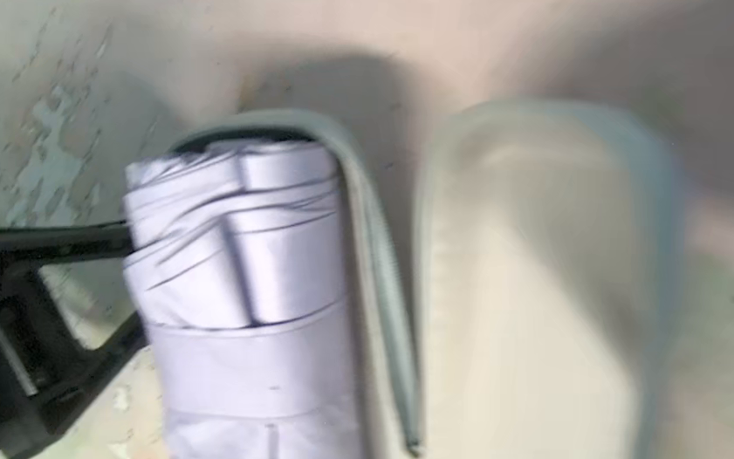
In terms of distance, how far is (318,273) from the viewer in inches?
7.71

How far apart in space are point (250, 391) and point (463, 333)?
7.3 cm

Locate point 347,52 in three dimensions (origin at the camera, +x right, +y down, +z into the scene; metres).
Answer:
(-0.006, -0.061, 0.220)

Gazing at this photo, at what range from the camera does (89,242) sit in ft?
0.669

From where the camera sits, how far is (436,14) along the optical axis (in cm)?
20.3

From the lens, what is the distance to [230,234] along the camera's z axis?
0.614 ft

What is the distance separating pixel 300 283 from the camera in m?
0.192

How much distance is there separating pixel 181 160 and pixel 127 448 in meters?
0.161

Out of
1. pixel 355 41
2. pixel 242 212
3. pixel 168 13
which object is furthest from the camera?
pixel 168 13

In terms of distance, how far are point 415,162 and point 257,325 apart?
7.4 centimetres

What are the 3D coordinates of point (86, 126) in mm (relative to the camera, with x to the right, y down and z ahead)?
(-130, -45, 288)

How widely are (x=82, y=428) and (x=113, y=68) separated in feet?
0.539

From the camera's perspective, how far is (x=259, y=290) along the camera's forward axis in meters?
0.188

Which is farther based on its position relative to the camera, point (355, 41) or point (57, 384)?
point (355, 41)

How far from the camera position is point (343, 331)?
207 mm

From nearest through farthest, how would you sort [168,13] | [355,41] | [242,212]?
[242,212] → [355,41] → [168,13]

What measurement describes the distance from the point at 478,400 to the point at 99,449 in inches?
7.87

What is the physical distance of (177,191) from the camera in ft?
0.622

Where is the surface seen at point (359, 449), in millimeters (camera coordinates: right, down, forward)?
(-2, 75, 213)

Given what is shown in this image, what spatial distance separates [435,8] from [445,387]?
12.3 cm

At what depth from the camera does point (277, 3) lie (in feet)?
0.766

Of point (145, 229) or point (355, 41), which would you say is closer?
point (145, 229)
